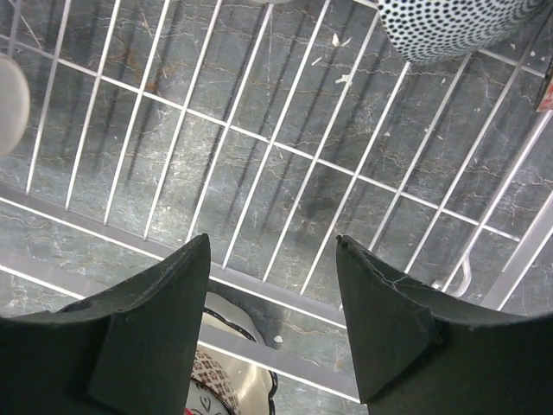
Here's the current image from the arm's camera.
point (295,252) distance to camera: 255 mm
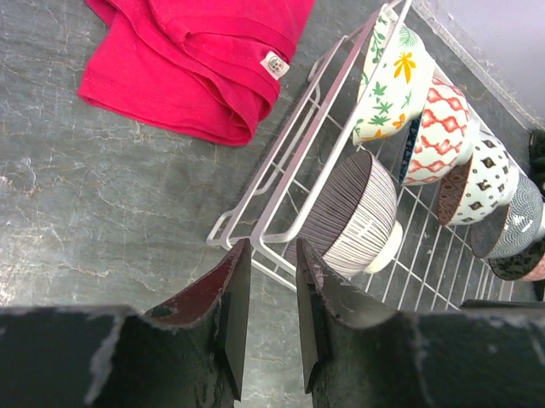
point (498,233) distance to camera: 365 mm
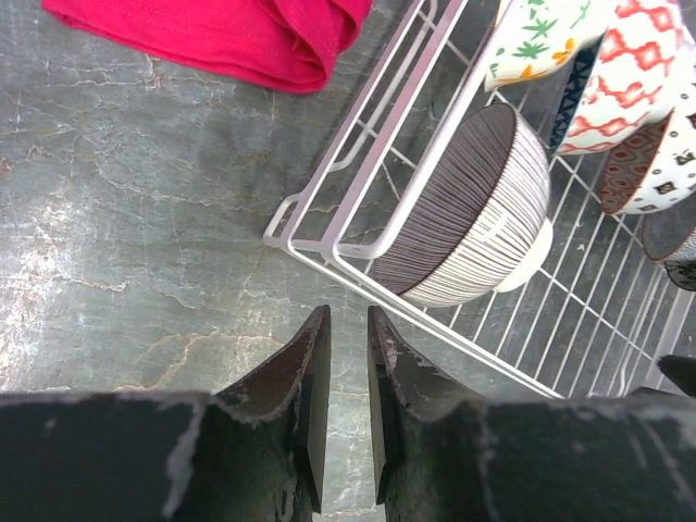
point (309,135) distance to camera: 280 mm
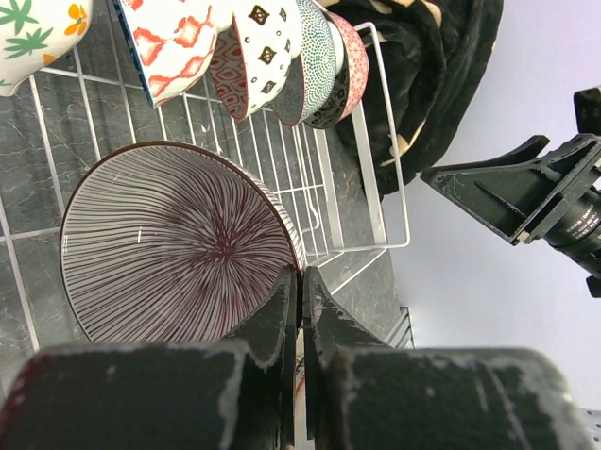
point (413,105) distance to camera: 551 mm
